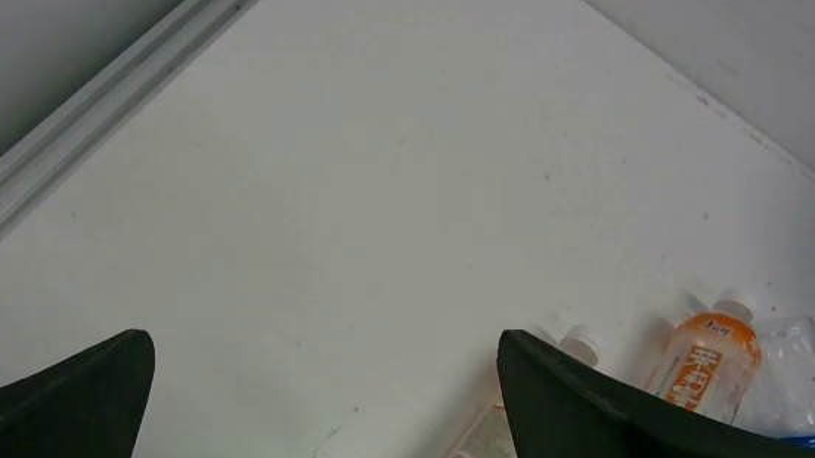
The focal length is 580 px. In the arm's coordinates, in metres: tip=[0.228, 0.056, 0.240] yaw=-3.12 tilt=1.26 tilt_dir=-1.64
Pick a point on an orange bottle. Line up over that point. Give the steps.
Orange bottle: at (707, 365)
Where the gripper would land: (239, 436)
Gap right in the image ≈ 0.346 m
Gap up in the image ≈ 0.055 m
Image right, in the arm's axes = (cos(yaw), sin(yaw)) = (cos(-3.12), sin(-3.12)) = (-1.000, -0.022)
Image up, in the arm's axes = (-sin(yaw), cos(yaw)) = (0.022, -1.000)
Move = gap right × image right + gap up × image up = 0.346 × (-1.000, -0.022) + 0.055 × (0.022, -1.000) = (-0.345, -0.063) m
New position = tip + move = (0.228, 0.056) + (-0.345, -0.063) = (-0.117, -0.007) m
Length of the move = √((-0.345)² + (-0.063)²) = 0.351 m
Already lined up (within 0.02 m)? 0.351 ≥ 0.02, so no
